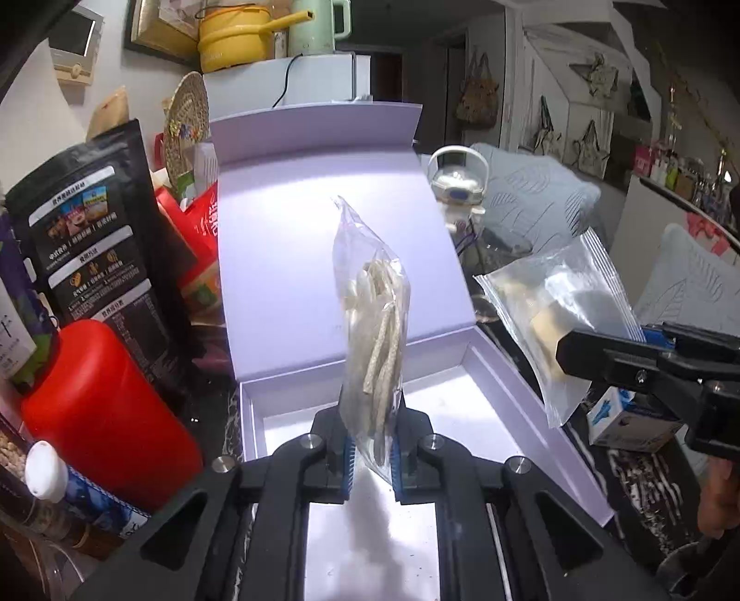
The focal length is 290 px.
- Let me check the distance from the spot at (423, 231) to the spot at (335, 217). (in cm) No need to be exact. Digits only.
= 9
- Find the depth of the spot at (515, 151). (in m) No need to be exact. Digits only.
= 1.47
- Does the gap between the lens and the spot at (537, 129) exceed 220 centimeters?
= no
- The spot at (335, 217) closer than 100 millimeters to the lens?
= no
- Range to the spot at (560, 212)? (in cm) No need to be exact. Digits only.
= 44
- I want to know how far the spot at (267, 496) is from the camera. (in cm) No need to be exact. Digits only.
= 6
